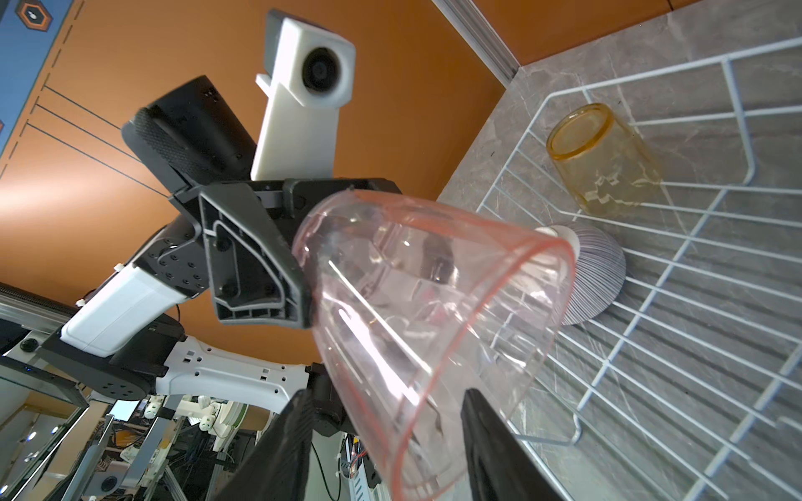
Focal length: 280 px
1. After turning this image 90 degrees to the left, is the yellow tumbler at (602, 164) in the top or bottom half?
top
2. If one arm comes in from the left edge of the photo and another from the right, which arm is farther from the yellow tumbler at (602, 164), right or left?
left
3. After mirroring the image top-to-bottom, is the upturned striped bowl at (594, 277) on the left or right side?
right
